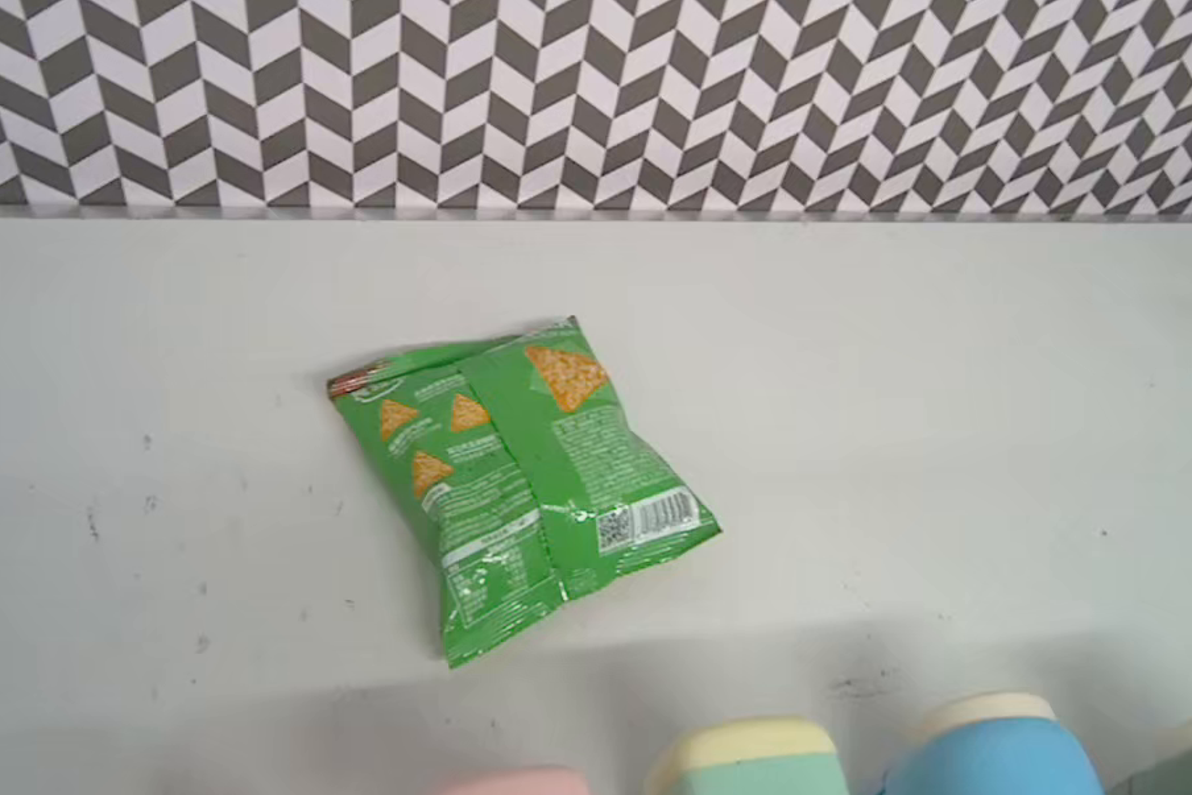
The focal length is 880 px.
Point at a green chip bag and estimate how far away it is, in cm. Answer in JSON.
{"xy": [542, 505], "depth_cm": 36.6}
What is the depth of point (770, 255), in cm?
56.9
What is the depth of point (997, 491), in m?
0.471
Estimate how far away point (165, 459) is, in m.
0.403
